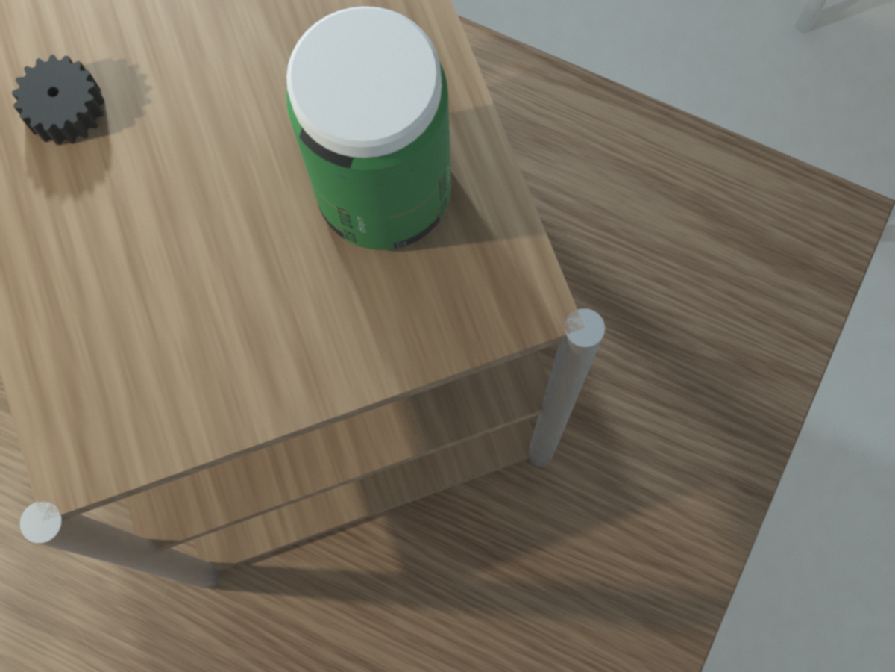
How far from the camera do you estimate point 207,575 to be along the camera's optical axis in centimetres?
95.5

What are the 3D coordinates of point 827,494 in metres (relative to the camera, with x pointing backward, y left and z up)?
(-1.849, -0.581, -0.242)

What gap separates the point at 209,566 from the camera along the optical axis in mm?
964

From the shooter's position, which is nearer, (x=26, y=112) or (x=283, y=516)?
(x=26, y=112)

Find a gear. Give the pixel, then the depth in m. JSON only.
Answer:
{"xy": [58, 99], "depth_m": 0.648}

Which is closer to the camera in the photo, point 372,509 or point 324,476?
point 324,476

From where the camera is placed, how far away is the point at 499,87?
111.1 centimetres

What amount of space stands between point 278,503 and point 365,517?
20.6 cm

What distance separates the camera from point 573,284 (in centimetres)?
106.1

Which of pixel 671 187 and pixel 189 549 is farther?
pixel 671 187

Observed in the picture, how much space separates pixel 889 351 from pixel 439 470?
45.05 inches

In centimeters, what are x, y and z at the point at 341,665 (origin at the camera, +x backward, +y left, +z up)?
(-98.1, 8.6, -26.7)

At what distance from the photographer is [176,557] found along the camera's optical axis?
0.852 meters

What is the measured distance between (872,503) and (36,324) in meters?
1.508

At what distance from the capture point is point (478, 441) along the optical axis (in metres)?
1.012

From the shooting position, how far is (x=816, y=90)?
2.023 m

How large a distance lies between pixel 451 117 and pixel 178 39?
16.0 centimetres

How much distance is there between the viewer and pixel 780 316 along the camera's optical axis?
1050mm
